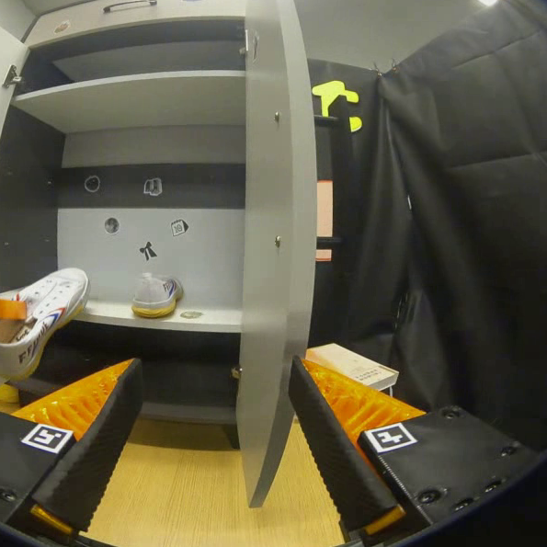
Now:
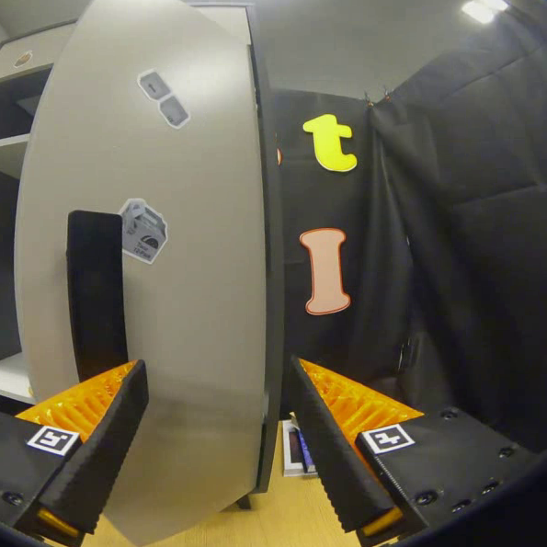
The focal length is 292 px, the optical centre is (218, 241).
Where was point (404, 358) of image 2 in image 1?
[401, 314]
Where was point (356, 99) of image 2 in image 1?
[365, 69]
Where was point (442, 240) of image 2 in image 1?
[440, 200]
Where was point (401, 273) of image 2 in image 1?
[401, 231]
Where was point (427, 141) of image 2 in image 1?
[429, 109]
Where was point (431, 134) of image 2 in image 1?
[433, 103]
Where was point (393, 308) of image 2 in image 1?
[393, 264]
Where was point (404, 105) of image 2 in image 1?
[409, 76]
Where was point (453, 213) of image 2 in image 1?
[450, 175]
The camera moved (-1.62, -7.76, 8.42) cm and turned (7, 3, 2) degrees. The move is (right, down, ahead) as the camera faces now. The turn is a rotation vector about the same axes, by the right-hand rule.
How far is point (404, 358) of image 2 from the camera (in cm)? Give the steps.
Match in image 1: (401, 314)
Lens distortion: too large to triangulate
Depth: about 83.6 cm
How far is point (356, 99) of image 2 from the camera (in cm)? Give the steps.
Match in image 1: (365, 69)
Lens distortion: too large to triangulate
Depth: about 104.7 cm
